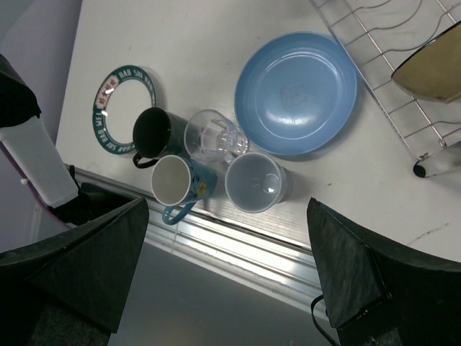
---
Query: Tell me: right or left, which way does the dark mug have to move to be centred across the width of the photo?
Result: right
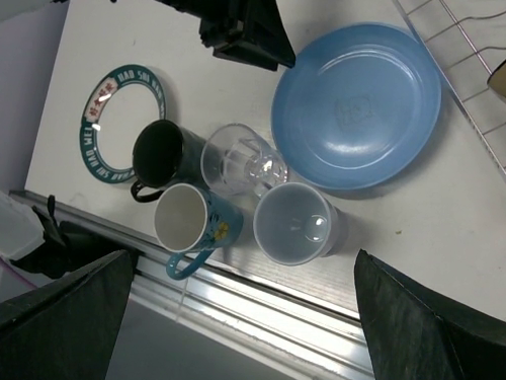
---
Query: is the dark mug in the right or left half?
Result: left
